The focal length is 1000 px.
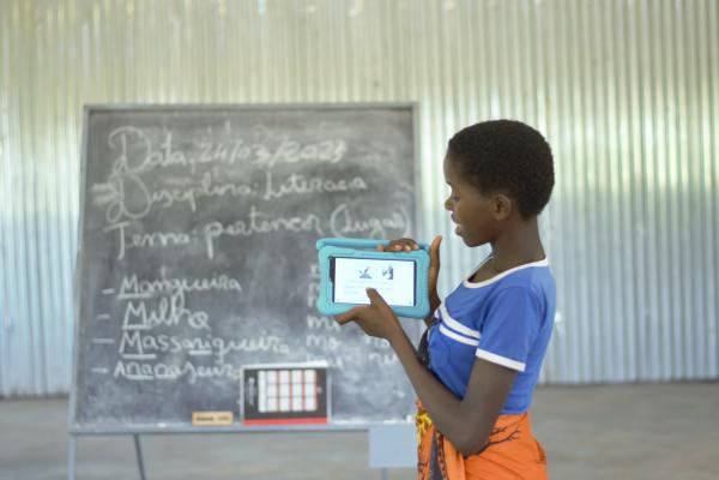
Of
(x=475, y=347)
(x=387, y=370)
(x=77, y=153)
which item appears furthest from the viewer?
(x=77, y=153)

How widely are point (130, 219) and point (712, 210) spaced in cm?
455

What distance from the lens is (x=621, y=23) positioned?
261 inches

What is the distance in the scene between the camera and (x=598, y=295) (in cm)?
661

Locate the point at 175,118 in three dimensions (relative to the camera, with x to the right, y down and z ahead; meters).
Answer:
(-0.64, -0.42, 3.47)

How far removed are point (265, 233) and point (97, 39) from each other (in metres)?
3.68

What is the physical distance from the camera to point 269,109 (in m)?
3.46

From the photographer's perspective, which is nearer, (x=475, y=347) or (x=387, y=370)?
(x=475, y=347)

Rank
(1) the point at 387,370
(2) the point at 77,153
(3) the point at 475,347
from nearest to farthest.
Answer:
1. (3) the point at 475,347
2. (1) the point at 387,370
3. (2) the point at 77,153

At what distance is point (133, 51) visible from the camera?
655 centimetres

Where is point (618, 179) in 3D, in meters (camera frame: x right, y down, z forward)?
(1.72, -0.40, 6.64)

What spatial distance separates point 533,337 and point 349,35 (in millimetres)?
5464

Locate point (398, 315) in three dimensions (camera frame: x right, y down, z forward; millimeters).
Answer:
(57, 110, 1470)

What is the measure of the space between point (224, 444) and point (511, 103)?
2955 millimetres

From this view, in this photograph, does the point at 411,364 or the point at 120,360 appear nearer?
the point at 411,364

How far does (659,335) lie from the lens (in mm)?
6656

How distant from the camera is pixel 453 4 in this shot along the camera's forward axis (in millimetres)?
6594

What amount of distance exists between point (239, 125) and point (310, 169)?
0.30 m

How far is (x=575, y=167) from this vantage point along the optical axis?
6617 millimetres

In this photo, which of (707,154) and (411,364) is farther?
(707,154)

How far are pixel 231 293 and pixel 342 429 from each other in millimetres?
585

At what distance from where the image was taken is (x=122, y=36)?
21.5 feet

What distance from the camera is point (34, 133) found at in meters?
6.55
